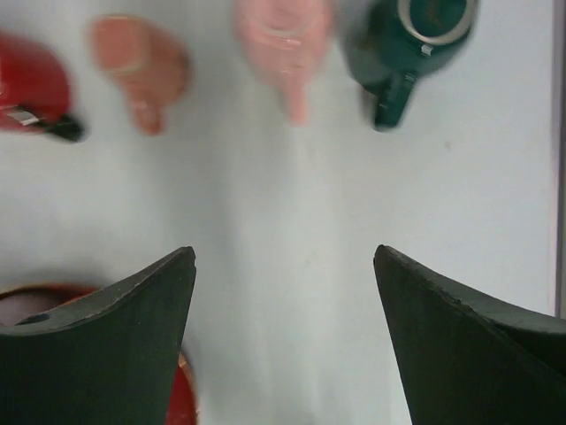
Q: How far does the surface at 115,391 lie from the point of view of this shot? Give it in inches. Digits only.
A: 3.2
Q: Which has the larger depth value, the surface at 309,198 or the surface at 460,339?
A: surface at 309,198
Q: how far between the surface at 372,83 and the surface at 309,198
Give it in inches. Digits only.
A: 5.0
Q: Let me know the depth of the surface at 424,74. Give it in inches. Digits only.
A: 10.4
